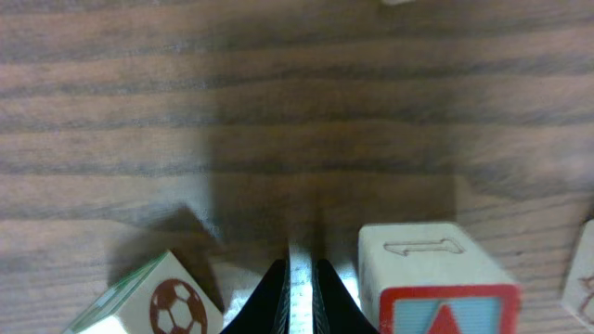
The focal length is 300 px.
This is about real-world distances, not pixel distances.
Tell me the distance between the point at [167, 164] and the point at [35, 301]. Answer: 7.2 centimetres
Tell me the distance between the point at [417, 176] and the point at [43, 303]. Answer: 13.3 centimetres
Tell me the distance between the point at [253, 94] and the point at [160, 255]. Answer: 6.1 centimetres
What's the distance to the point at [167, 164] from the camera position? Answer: 9.0 centimetres
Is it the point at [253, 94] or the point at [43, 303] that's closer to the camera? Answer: the point at [253, 94]
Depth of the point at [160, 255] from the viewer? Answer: 9.8 centimetres
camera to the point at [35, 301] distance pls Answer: 10.4 centimetres
